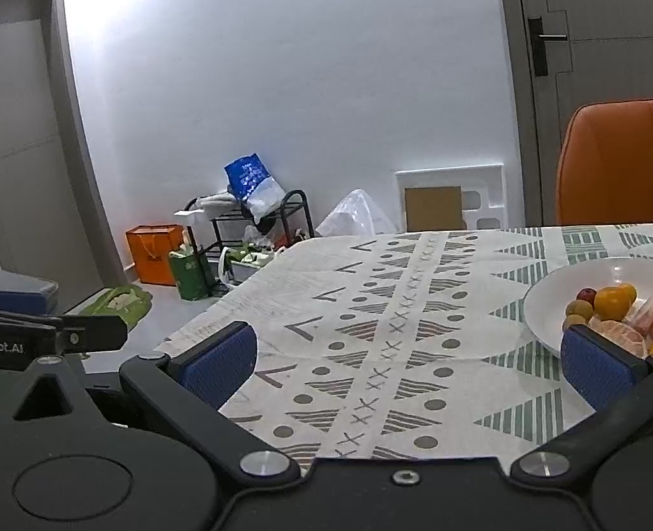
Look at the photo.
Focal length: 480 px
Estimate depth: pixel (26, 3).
around 7.2 ft
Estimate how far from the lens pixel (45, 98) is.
around 8.1 ft
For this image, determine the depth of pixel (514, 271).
around 1.9 ft
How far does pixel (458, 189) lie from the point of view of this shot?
around 6.2 ft
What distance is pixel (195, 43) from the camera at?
around 7.2 ft
